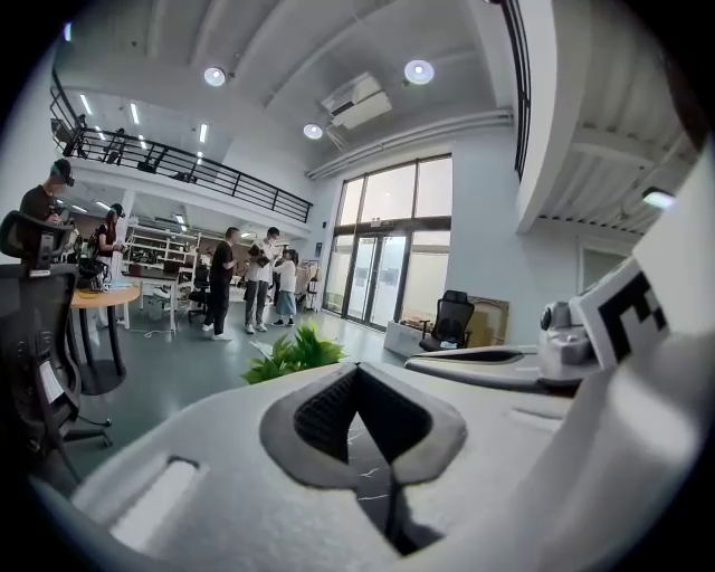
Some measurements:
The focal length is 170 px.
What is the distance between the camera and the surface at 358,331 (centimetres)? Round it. approx. 392 cm
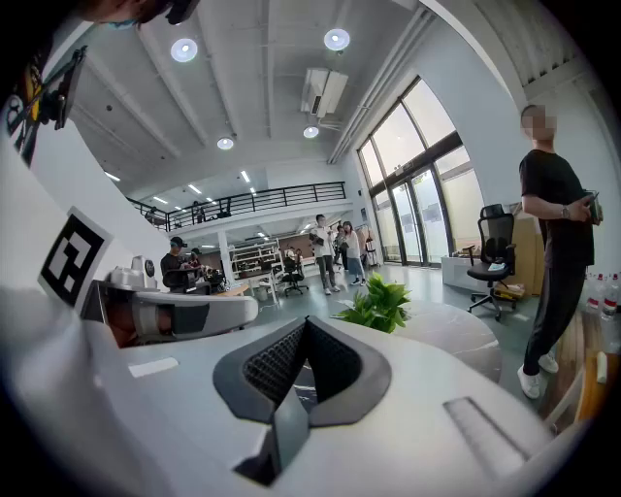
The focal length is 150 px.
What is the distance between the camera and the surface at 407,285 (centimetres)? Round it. approx. 265 cm
